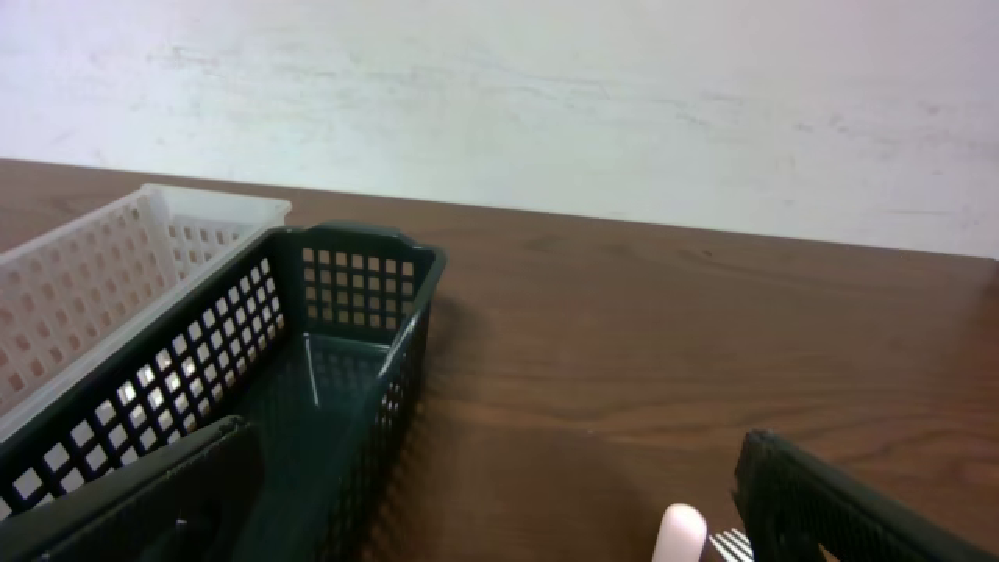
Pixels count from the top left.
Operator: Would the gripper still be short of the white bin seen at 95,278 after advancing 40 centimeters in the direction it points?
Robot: no
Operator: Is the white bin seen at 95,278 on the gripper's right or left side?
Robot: left
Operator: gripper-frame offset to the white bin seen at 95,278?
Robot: 28.5 centimeters left, 7.6 centimeters down, 25.0 centimeters forward
